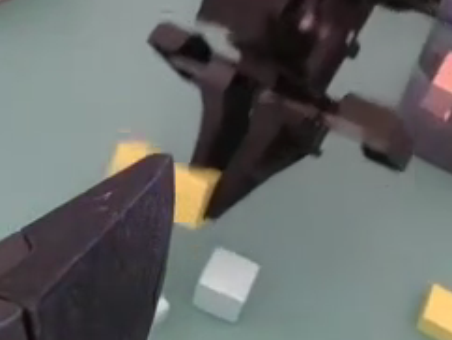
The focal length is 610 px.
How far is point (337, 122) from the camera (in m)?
0.332
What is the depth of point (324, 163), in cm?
49.8
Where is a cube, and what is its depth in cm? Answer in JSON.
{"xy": [443, 320], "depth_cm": 40.0}
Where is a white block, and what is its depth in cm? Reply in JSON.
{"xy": [228, 275], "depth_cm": 37.0}
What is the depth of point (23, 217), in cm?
38.9
